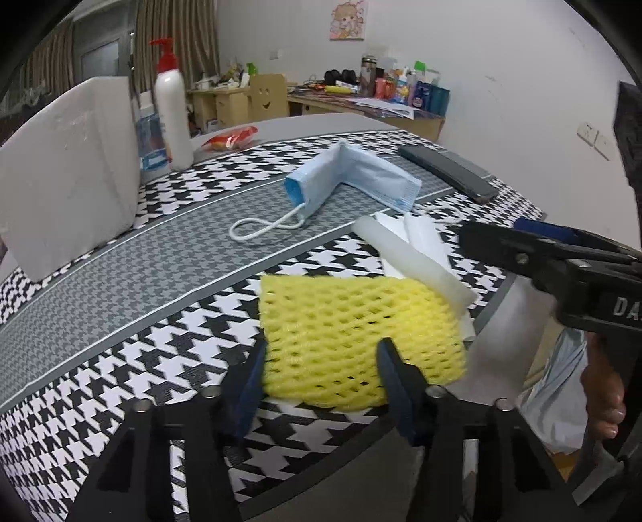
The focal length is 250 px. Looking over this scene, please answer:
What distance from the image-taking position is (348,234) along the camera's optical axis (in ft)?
0.644

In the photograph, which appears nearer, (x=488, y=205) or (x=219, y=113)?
(x=488, y=205)

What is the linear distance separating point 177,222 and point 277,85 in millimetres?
992

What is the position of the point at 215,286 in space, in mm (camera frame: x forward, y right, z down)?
(153, -71, 5)

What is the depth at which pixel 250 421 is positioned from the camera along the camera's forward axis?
0.262 feet

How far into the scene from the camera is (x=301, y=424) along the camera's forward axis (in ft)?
0.337

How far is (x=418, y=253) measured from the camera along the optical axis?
0.160 metres

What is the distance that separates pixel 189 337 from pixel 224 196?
0.516 feet

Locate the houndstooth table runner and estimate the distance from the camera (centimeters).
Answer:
(133, 333), 12.2 centimeters

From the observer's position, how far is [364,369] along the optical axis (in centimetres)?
11.3

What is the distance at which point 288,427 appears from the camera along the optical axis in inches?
3.98

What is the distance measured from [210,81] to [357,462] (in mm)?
3028

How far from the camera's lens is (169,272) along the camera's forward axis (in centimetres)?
15.8

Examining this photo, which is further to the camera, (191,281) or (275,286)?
(191,281)

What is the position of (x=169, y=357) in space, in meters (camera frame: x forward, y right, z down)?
(0.117, -0.088, 0.045)

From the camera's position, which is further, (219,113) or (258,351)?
(219,113)

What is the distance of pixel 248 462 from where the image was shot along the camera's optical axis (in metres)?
0.087

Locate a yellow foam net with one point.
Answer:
(341, 325)

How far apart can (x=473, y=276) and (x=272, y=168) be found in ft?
0.814
